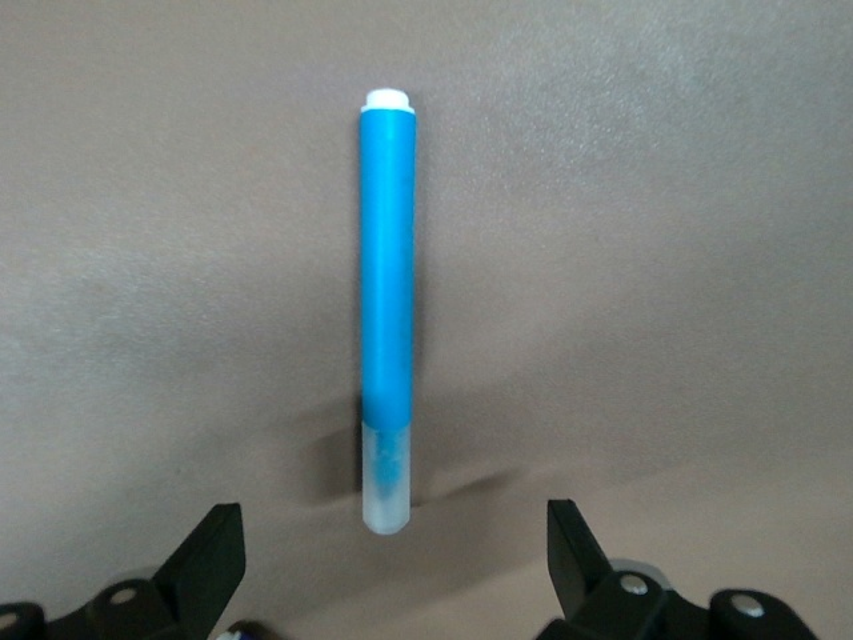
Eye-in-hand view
Width of the blue pen at (387,114) please.
about 0.015 meters

Check the length of the blue pen at (387,114).
about 0.132 meters

Depth of the blue pen at (387,114) from the viewer?
about 0.136 meters

